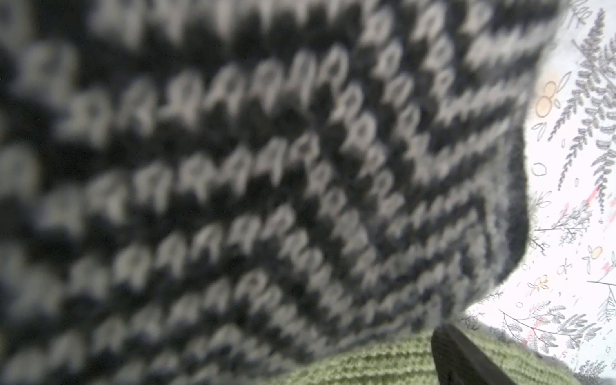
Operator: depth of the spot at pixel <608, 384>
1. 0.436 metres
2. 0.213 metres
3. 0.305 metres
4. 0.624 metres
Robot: 2. 0.213 metres
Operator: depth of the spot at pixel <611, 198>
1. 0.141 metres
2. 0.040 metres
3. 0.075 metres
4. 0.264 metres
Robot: 1. 0.141 metres
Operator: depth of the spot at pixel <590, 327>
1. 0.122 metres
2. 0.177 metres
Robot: 2. 0.177 metres
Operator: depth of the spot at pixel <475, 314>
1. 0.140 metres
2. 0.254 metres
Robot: 1. 0.140 metres
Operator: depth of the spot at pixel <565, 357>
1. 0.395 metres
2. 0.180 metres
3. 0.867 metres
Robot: 2. 0.180 metres
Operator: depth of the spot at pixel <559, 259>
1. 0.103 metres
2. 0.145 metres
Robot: 2. 0.145 metres
